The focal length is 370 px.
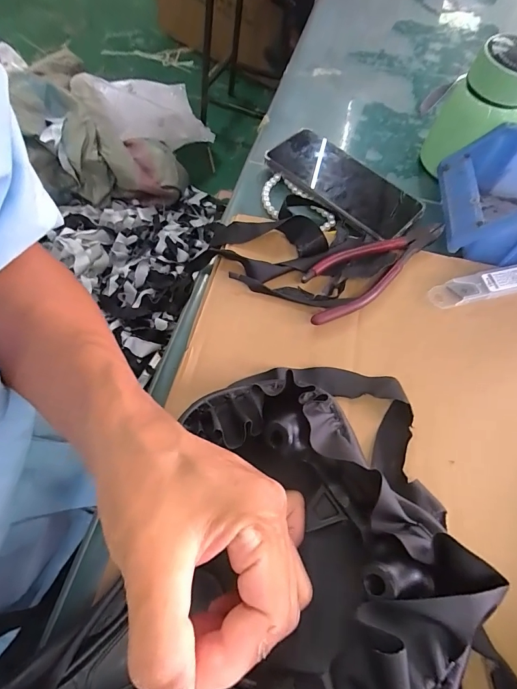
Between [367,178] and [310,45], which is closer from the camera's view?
[367,178]

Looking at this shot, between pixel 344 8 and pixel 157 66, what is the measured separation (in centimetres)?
193.2

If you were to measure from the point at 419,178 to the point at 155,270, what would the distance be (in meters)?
0.833

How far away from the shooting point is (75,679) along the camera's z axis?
0.183 metres

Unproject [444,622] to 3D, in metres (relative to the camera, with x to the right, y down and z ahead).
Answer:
(0.074, 0.111, 0.150)

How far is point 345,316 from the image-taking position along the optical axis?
304 millimetres

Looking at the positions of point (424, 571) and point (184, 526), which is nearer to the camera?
point (184, 526)

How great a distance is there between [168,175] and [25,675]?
52.14 inches

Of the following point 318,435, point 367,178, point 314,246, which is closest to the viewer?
point 318,435

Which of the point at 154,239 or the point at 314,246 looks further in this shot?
the point at 154,239

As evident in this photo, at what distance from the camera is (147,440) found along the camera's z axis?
15.6cm

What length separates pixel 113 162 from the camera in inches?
44.91

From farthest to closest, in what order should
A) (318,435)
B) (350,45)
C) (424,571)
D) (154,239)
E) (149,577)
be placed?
(154,239) > (350,45) > (318,435) > (424,571) > (149,577)

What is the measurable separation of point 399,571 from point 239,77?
2.241 metres

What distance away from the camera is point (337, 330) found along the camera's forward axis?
30.1 centimetres

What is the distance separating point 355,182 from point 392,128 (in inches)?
5.48

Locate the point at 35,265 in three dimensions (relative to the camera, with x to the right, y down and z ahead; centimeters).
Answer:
(-14.5, -5.2, 24.5)

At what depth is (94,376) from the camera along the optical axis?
0.185m

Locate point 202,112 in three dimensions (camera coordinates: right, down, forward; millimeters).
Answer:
(-256, -1068, 1669)

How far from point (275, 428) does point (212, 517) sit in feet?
0.226

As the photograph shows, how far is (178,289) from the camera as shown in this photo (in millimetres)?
1093

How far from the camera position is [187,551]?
13.7 centimetres

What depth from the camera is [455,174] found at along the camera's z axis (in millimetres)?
364
